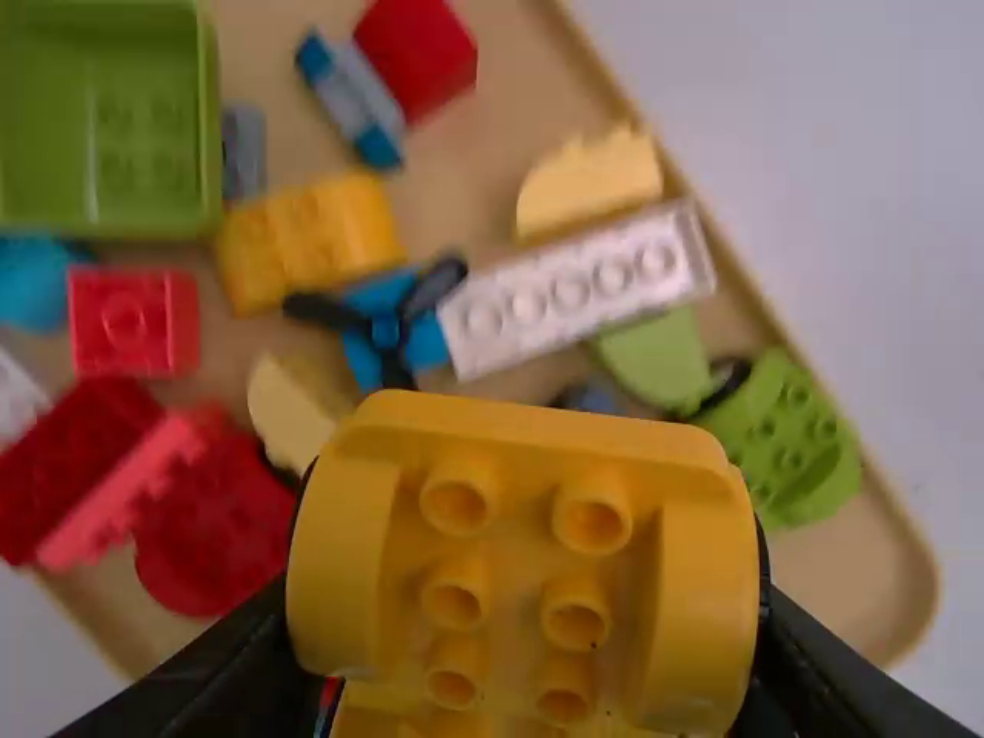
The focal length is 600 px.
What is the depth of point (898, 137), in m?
0.224
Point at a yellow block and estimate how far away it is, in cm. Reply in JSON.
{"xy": [514, 540], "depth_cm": 7.2}
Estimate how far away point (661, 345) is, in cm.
19.1
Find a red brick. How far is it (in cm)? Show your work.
Location: (129, 320)
Opposite edges: (133, 269), (133, 375)
Size in the image = 375 - 269 = 106 px
Actual size ≈ 3.4 cm
Distance = focal length × actual size / size in the image = 600 × 3.4 / 106 = 19.2 cm
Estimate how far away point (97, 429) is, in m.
0.194
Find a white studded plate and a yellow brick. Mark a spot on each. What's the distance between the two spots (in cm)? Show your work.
White studded plate: pixel (575, 288), depth ≈ 20.6 cm
Yellow brick: pixel (314, 240), depth ≈ 19.5 cm
Offset in the image plane ≈ 8.7 cm
Depth offset = 20.6 - 19.5 = 1.1 cm
Distance = √(offset in the image plane² + depth offset²) = √(8.7² + 1.1²) = 8.8 cm
